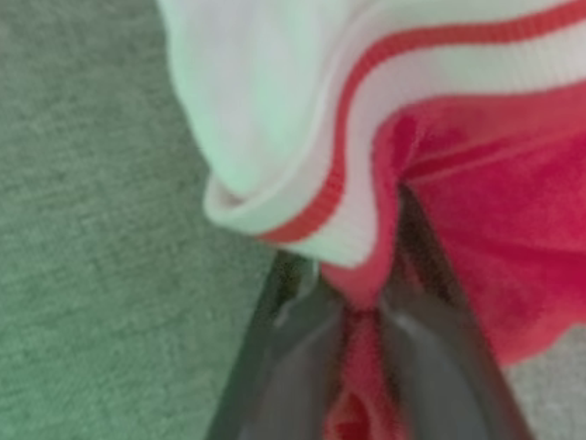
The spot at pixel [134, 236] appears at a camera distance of 96mm.
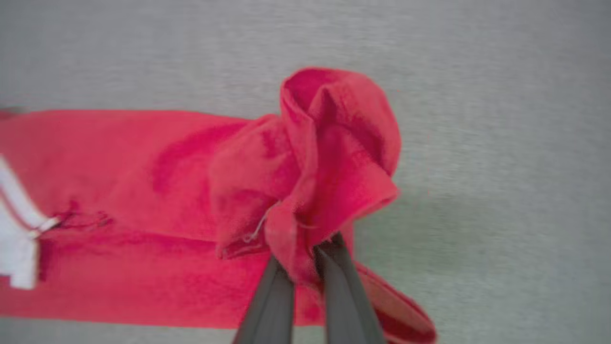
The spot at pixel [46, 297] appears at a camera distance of 157mm.
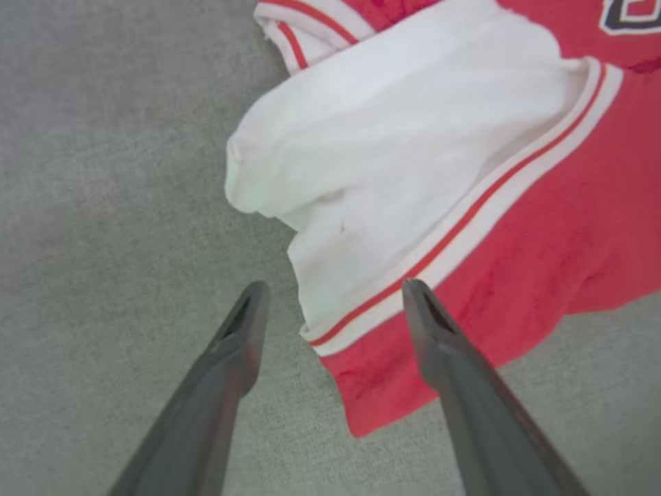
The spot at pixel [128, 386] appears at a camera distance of 163mm.
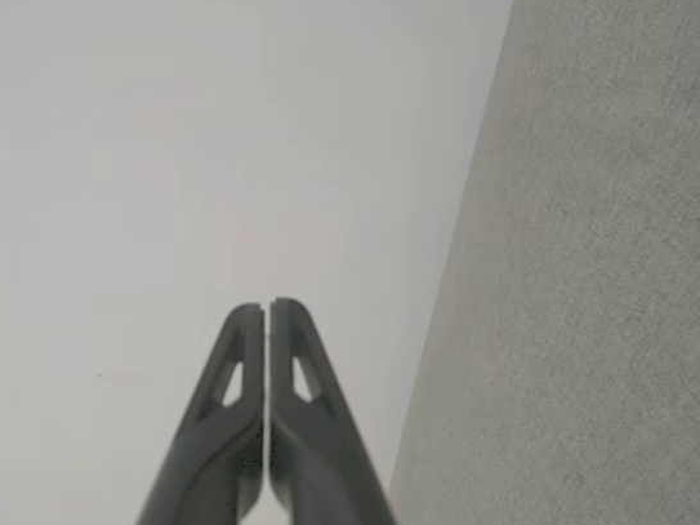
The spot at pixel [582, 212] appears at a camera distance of 262mm.
